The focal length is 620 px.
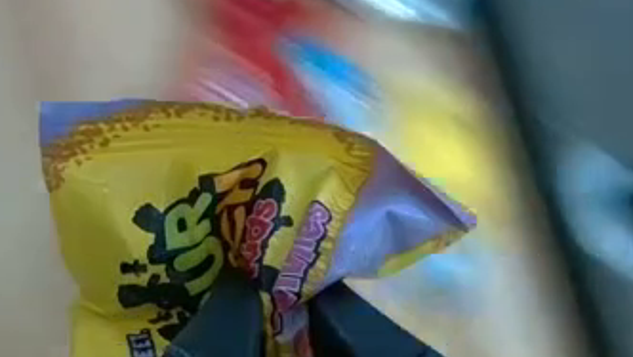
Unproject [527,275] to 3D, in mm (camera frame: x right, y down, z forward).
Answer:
(118, 55, 369)

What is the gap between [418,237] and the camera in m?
0.108

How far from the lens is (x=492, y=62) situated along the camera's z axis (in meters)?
0.388

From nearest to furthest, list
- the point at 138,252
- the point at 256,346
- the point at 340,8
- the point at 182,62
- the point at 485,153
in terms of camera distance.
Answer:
the point at 256,346 → the point at 138,252 → the point at 182,62 → the point at 340,8 → the point at 485,153

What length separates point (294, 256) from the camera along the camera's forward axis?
96 mm

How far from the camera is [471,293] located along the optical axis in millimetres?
345

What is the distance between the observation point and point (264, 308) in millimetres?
92

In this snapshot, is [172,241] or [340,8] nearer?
[172,241]

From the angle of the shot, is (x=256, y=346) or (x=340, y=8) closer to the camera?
(x=256, y=346)

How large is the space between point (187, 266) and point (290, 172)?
2.3 centimetres

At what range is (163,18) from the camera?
27.8 cm

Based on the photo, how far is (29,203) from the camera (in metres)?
0.230

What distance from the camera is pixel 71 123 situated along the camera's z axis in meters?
0.111

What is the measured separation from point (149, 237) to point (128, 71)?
18.1 centimetres

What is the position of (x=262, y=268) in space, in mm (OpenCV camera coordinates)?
(-9, 14, 95)

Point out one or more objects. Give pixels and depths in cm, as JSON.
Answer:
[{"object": "yellow packet", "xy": [193, 247], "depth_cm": 10.2}]

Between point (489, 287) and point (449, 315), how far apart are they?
0.034 m

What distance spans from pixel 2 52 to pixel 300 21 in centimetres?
14.5
